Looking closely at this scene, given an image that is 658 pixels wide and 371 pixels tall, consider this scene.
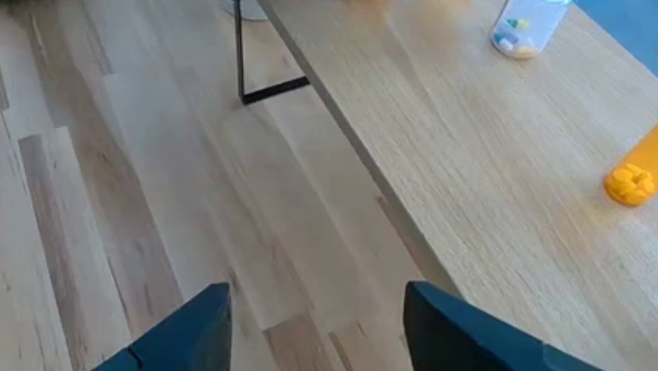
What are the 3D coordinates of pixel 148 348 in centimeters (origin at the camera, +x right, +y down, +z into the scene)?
(-2.6, 2.4, 7.0)

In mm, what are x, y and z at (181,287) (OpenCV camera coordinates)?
(-112, 77, 370)

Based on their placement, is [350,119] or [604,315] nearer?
[604,315]

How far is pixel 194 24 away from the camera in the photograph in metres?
0.537

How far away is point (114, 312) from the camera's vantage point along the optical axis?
0.352m

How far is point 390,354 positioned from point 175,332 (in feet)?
1.023

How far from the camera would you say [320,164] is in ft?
1.480

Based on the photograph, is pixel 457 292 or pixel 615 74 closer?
pixel 457 292

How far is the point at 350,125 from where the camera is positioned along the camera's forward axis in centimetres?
28.8

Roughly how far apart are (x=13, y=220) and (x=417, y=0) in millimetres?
349

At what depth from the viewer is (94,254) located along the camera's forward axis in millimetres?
376

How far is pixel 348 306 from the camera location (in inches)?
14.95

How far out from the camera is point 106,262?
1.226 feet

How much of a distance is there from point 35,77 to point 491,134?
1.390 ft

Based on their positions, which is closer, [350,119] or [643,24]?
[350,119]

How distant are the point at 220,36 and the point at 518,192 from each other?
36.8cm

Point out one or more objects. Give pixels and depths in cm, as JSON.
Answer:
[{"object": "light-wood desk", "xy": [502, 161], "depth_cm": 28.5}]

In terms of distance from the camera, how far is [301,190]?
43.3cm
